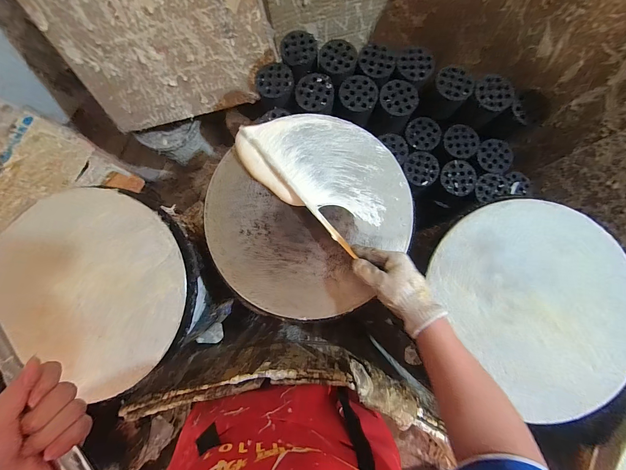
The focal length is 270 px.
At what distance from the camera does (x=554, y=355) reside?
478 mm

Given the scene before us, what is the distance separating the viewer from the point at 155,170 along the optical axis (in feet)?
4.745

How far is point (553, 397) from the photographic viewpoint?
476 millimetres

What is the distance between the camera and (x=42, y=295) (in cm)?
48.2

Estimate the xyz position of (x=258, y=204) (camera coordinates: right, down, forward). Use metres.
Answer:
(-0.101, -0.057, 0.503)

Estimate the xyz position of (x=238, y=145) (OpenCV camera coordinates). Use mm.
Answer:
(-138, -167, 505)

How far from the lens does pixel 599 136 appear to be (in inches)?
26.60

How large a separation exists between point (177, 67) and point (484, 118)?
0.928 m

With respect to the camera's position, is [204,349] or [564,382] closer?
[564,382]

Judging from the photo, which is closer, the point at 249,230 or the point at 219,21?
the point at 249,230

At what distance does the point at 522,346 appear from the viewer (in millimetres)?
478

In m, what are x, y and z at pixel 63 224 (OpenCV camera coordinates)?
(-0.465, -0.020, 0.504)

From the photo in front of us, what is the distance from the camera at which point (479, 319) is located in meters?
0.480

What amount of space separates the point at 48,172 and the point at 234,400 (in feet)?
2.277

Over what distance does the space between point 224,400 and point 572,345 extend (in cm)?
64.7

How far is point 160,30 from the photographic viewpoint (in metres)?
0.780

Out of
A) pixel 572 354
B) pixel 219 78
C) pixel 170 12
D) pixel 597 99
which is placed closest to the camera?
pixel 572 354

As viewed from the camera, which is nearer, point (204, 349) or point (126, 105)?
point (204, 349)

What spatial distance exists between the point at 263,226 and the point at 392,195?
0.247 m

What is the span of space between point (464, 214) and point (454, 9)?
3.144 ft

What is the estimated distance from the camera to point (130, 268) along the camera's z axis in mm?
496

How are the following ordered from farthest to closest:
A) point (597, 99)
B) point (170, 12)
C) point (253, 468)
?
point (170, 12)
point (597, 99)
point (253, 468)

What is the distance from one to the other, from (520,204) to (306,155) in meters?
0.411
